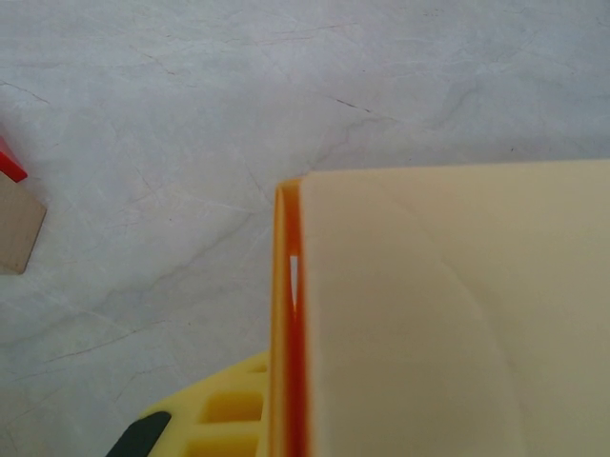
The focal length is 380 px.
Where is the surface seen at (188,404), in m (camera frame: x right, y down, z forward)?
(-0.019, 0.030, 0.064)

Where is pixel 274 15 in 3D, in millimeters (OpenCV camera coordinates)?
(-15, -123, 212)

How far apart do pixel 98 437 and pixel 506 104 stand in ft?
0.720

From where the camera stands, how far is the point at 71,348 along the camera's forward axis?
13.1cm

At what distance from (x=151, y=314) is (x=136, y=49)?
147mm

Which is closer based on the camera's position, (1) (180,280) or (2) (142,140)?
(1) (180,280)

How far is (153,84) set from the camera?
18.9cm

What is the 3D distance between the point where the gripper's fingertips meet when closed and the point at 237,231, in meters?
0.073

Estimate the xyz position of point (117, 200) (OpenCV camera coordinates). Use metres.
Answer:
(-0.077, -0.012, 0.158)

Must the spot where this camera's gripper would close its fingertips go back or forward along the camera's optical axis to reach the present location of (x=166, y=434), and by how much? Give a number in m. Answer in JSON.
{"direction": "back", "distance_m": 0.036}

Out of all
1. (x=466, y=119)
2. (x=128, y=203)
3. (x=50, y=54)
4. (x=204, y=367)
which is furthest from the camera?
(x=50, y=54)

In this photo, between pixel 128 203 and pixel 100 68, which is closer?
pixel 128 203

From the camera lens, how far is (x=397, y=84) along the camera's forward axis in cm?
18.8

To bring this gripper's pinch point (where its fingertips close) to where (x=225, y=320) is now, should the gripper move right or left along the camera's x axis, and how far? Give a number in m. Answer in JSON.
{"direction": "left", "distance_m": 0.028}

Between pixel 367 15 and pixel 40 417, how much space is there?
0.240 metres

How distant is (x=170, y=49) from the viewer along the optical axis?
0.657 feet

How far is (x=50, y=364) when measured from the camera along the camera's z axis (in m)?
0.129

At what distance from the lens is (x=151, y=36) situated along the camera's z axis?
20.5 centimetres

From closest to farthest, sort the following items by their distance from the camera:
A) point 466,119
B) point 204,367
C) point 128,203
point 204,367
point 128,203
point 466,119

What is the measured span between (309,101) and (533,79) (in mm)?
116

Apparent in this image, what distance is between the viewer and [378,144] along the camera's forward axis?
17.1cm

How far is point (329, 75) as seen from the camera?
191 mm

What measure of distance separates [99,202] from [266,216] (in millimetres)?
72

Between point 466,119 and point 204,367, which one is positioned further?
point 466,119

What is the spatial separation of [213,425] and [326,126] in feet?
0.473

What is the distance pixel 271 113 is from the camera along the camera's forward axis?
0.589 ft

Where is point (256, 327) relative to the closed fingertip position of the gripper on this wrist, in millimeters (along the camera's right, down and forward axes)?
(-16, 0, 42)
